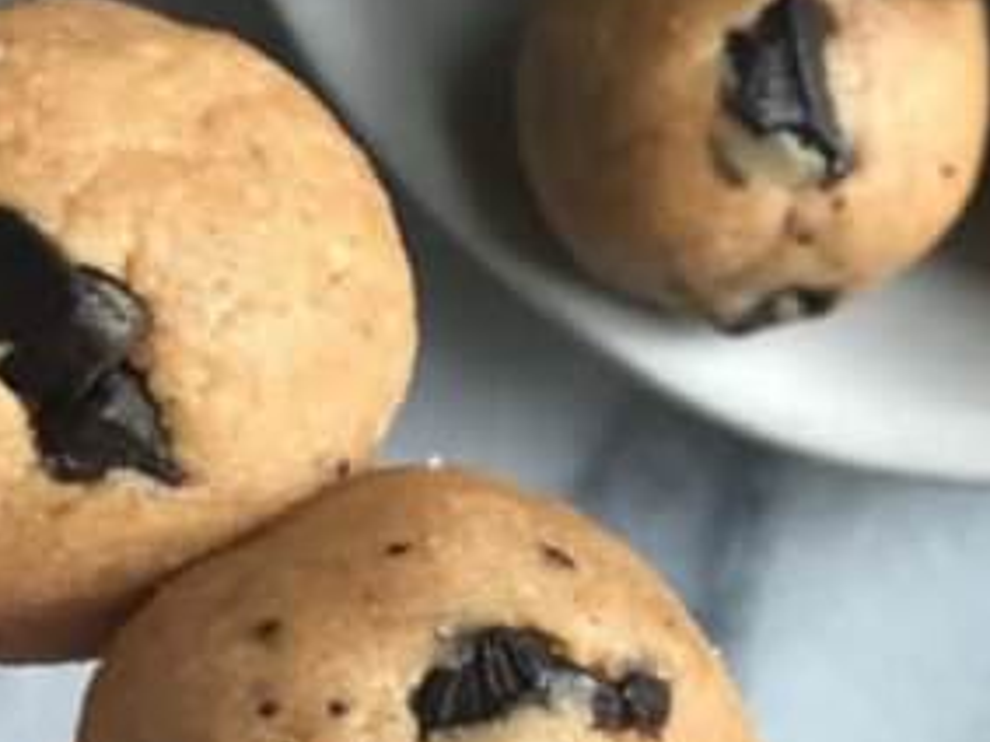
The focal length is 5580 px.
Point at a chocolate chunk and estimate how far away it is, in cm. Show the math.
Position in the image: (529, 684)
Opposite edges: (421, 680), (669, 698)
Size in the image = √((669 − 421)² + (698 − 680)²) = 249 px
True size ≈ 1.5 cm
Depth = focal length × true size / size in the image = 5580 × 1.5 / 249 = 33.6 cm
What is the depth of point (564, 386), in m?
0.459
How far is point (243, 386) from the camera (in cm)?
34.1
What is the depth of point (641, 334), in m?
0.442
